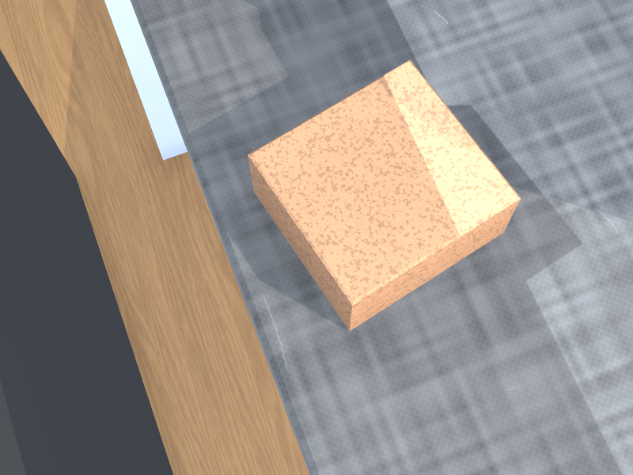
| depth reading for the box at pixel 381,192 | 29 cm |
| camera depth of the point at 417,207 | 29 cm |
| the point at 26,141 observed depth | 92 cm |
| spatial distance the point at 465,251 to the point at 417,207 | 3 cm |
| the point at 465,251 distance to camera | 31 cm |
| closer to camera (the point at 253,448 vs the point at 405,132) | the point at 405,132 |
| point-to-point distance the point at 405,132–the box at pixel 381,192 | 2 cm |
